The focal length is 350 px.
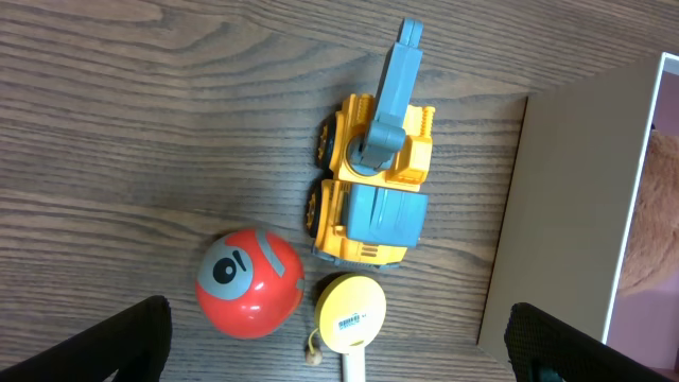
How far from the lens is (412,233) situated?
17.2 cm

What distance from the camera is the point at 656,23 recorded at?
0.914ft

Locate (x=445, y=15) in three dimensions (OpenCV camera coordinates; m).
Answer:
(0.074, -0.126, 0.244)

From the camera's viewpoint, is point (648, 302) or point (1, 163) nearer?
point (1, 163)

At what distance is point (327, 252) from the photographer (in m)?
0.197

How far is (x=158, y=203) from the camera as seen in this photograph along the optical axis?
0.692 feet

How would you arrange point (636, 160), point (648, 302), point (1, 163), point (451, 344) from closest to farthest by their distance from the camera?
point (636, 160) → point (1, 163) → point (451, 344) → point (648, 302)

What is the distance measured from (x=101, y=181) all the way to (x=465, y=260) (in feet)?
0.806

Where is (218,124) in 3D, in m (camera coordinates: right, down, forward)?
(-0.078, -0.043, 0.217)

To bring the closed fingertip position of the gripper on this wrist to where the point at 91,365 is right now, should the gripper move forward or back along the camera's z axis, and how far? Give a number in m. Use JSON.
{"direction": "back", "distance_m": 0.030}

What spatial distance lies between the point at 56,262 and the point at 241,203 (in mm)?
111

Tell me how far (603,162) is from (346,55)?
0.537ft

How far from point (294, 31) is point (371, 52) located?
53mm

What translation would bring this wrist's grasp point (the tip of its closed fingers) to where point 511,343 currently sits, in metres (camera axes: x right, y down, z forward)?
(0.047, 0.007, -0.002)

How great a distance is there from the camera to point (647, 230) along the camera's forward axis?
179 mm

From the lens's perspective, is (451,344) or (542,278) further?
(451,344)

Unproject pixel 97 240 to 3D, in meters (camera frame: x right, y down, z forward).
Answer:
(-0.147, 0.029, 0.205)

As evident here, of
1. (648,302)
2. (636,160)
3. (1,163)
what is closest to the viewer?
(636,160)

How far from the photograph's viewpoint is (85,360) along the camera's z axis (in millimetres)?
64

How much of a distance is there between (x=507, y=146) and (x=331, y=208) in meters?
0.153

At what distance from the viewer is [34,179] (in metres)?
0.198

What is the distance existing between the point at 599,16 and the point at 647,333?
261 mm

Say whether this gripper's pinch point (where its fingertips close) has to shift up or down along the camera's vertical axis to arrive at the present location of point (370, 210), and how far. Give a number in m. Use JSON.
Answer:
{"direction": "up", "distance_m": 0.025}

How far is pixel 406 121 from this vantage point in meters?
0.181

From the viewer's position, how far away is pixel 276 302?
173 millimetres

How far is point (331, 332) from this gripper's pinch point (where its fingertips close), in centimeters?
12.7

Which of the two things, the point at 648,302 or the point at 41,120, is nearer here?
the point at 41,120
